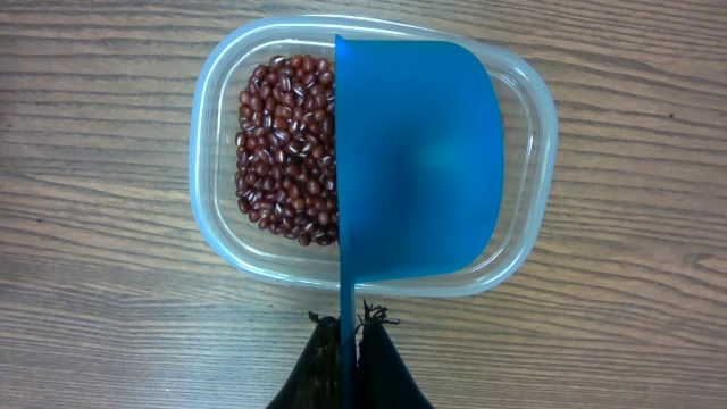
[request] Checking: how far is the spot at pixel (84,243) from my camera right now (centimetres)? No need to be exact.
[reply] 23 cm.
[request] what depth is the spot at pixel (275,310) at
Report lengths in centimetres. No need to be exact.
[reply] 25 cm.
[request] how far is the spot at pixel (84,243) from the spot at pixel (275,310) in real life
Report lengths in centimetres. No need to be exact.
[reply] 13 cm.
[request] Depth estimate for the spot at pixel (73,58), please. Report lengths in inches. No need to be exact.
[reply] 8 in.
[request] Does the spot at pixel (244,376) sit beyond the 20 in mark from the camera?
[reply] No.
